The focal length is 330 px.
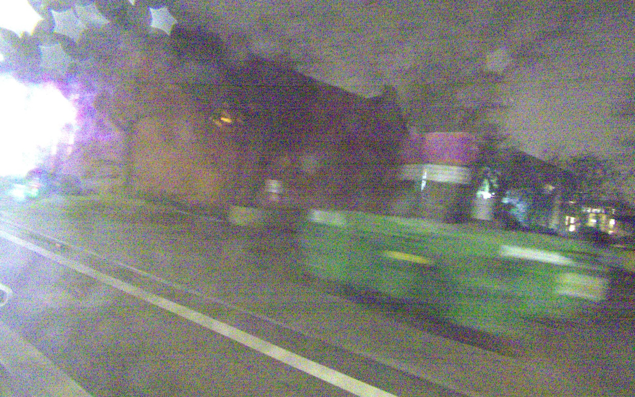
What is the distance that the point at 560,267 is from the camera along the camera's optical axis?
5.05 metres

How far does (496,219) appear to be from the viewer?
65.2 ft

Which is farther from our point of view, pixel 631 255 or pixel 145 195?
pixel 145 195

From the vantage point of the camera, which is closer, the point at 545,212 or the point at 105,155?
the point at 105,155

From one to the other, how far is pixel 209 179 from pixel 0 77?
12.7 m

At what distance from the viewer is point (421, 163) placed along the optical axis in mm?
6409

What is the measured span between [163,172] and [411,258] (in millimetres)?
23350

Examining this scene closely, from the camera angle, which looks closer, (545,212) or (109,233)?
(109,233)

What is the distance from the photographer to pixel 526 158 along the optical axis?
169 ft

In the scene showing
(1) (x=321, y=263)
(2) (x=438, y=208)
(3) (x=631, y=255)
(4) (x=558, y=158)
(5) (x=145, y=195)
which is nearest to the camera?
(1) (x=321, y=263)

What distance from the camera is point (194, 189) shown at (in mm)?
22796

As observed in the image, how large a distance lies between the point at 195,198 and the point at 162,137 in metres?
5.24

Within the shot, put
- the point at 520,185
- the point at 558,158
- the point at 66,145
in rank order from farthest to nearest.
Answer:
1. the point at 558,158
2. the point at 520,185
3. the point at 66,145

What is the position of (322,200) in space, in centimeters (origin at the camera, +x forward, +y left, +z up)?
(3175, -37, 63)

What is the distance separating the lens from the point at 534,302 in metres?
4.74

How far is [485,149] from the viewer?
619 centimetres

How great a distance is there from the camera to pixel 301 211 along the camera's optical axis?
99.8 feet

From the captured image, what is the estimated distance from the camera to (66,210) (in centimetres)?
1114

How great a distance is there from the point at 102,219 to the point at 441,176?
37.6ft

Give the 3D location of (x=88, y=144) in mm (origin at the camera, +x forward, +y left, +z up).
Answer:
(21587, 15232, 4037)

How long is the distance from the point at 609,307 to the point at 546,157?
193 ft

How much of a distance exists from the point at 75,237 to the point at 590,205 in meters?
79.2

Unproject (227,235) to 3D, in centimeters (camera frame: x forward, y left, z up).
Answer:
(1249, 352, -104)
